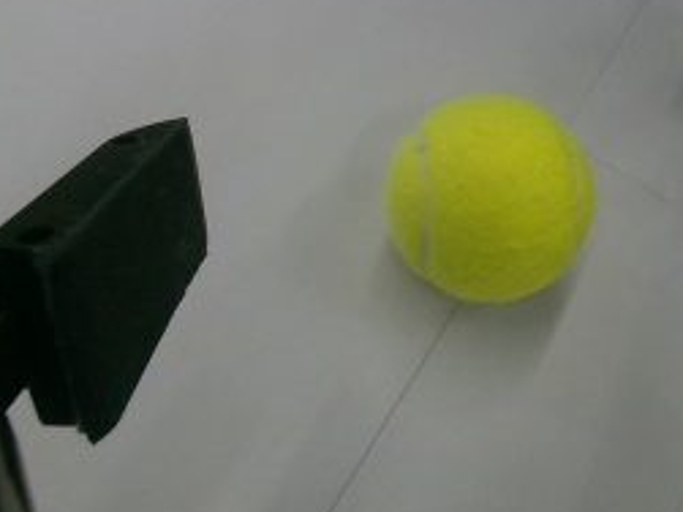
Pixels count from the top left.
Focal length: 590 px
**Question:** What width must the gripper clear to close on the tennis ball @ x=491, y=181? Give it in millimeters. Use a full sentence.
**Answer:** To fit around the tennis ball @ x=491, y=181, the fingers should spread 61mm.

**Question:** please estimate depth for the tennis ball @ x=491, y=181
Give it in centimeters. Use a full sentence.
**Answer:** The estimated depth of the tennis ball @ x=491, y=181 from the camera is 16.3cm.

